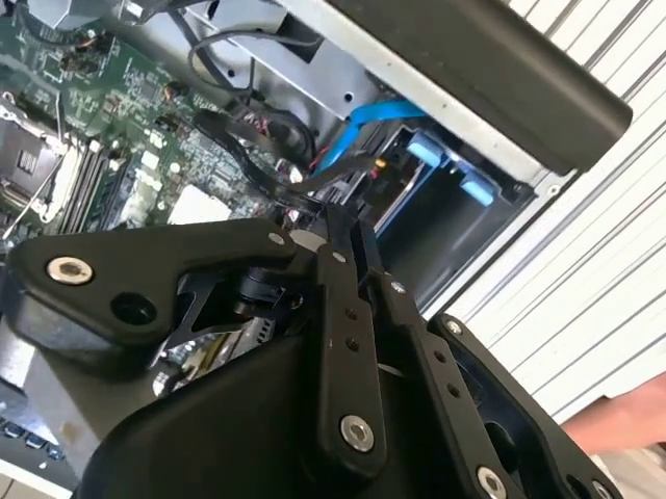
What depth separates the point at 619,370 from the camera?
0.41 m

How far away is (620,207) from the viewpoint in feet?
1.11

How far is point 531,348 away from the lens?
1.346 feet

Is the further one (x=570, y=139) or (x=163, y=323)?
(x=570, y=139)

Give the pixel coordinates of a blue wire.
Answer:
(350, 128)

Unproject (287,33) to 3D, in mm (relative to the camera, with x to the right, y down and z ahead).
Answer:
(-24, -119, 228)

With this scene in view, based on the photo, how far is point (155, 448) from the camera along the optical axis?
5.7cm

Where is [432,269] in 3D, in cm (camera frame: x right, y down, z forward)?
(6.0, 1.3, 24.6)

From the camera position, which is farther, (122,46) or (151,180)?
(151,180)

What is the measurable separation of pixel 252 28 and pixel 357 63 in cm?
6.3

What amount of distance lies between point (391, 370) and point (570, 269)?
33.9cm

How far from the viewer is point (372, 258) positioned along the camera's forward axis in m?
0.14

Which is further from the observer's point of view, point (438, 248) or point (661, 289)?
point (661, 289)

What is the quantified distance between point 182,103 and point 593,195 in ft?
1.13

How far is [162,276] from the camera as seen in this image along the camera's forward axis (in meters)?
0.08

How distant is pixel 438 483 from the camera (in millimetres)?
69

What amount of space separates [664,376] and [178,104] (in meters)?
0.66

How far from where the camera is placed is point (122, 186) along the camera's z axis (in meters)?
0.37
